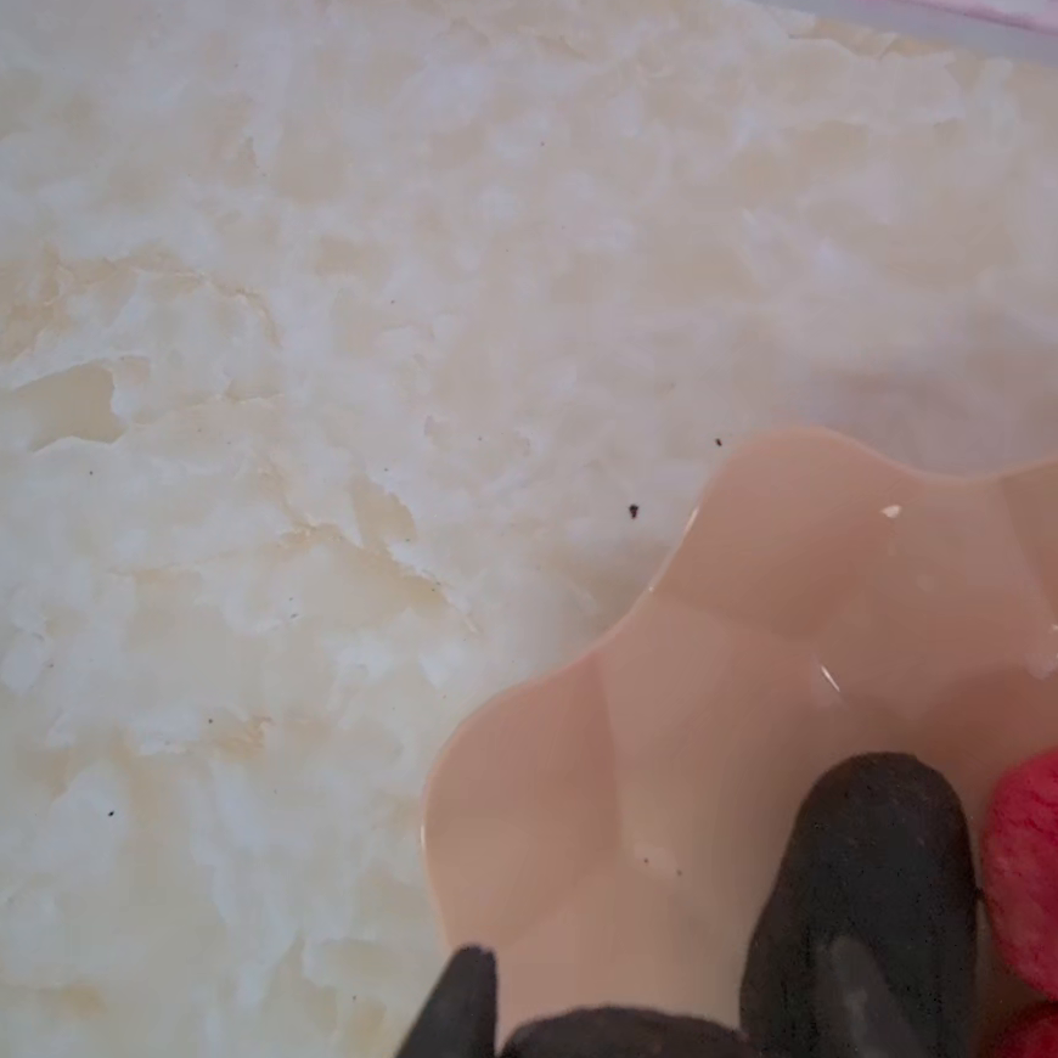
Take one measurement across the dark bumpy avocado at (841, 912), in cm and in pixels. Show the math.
Actual size: about 4.4 cm
Opposite edges: (769, 899), (976, 938)
Size in pixels = sqrt((976 - 769)^2 + (938 - 899)^2) = 211 px
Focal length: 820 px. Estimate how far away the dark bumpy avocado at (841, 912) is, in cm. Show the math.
Depth = focal length * actual size / size in pixels = 820 * 4.4 / 211 = 17.1 cm
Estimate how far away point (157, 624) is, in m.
0.248
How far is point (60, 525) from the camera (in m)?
0.258
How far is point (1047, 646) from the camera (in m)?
0.211
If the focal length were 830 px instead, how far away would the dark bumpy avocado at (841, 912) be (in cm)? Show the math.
Depth = focal length * actual size / size in pixels = 830 * 4.4 / 211 = 17.3 cm
